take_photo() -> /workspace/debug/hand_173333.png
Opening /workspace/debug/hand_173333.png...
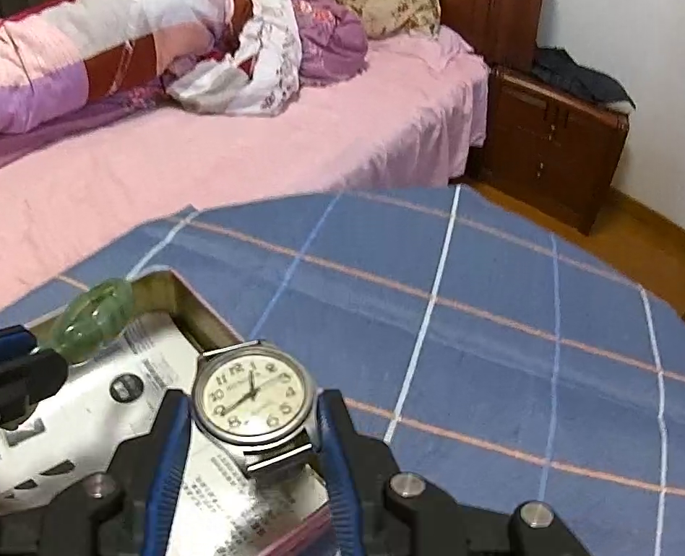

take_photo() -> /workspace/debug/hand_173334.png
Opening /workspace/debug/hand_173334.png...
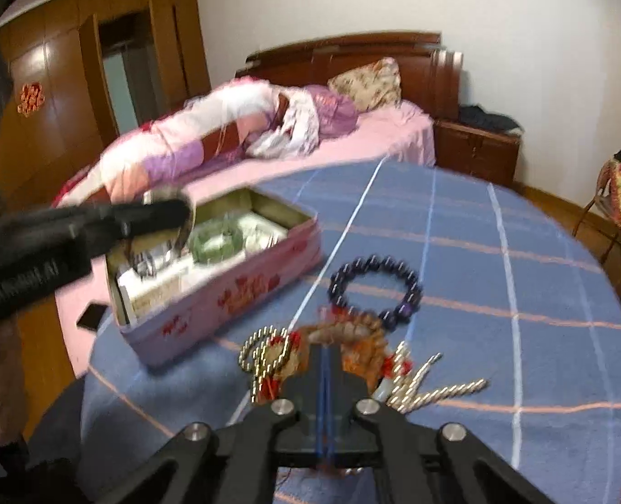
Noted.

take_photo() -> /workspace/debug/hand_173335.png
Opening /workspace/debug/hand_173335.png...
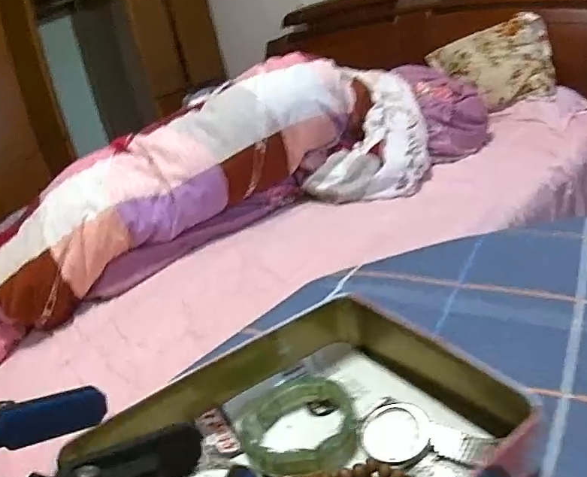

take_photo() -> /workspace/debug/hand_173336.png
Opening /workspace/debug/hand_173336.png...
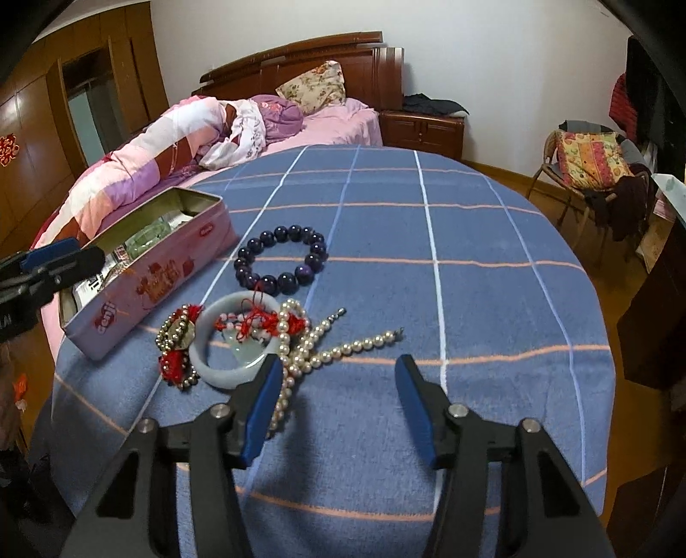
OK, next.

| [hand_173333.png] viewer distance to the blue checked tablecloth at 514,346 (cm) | 26.2 |
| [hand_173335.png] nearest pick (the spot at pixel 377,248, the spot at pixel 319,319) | spot at pixel 319,319 |
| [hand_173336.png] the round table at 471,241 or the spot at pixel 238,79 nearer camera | round table at 471,241 |
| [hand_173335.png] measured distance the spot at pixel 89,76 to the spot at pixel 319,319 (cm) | 370.5 |
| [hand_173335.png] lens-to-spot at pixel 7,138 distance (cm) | 230.3 |
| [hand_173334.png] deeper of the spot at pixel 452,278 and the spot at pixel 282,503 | spot at pixel 452,278 |
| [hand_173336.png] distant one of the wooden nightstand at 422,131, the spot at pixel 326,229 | wooden nightstand at 422,131 |
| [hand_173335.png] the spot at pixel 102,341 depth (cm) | 72.7 |
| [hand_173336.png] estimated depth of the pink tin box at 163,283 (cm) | 19.8 |
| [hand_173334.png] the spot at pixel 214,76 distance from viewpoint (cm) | 267.2 |
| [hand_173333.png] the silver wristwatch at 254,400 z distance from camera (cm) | 11.3 |
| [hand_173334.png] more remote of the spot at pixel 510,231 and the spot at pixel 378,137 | spot at pixel 378,137 |
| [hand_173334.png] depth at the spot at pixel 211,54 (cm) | 248.5 |
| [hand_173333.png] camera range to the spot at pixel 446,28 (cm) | 143.3 |
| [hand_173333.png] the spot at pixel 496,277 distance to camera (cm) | 30.3 |
